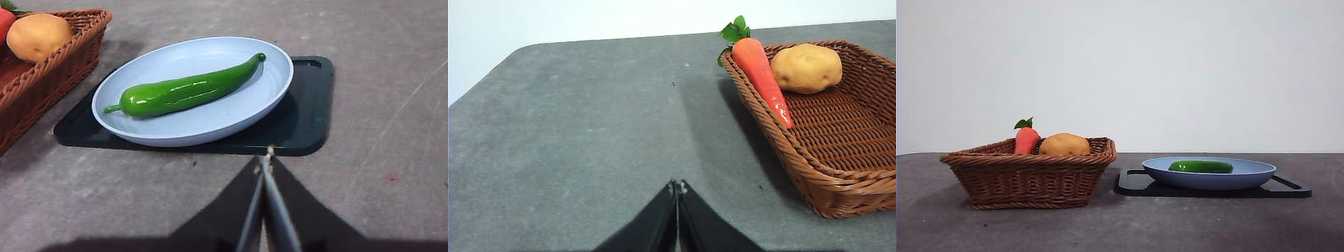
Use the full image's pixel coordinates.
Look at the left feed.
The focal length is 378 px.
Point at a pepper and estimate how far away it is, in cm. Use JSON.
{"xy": [186, 91], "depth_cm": 36.6}
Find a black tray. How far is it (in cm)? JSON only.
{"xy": [312, 110], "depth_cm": 35.7}
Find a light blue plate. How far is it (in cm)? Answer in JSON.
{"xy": [266, 89], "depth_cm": 39.0}
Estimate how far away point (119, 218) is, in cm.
28.0
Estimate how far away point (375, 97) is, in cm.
36.7
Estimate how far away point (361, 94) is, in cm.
37.4
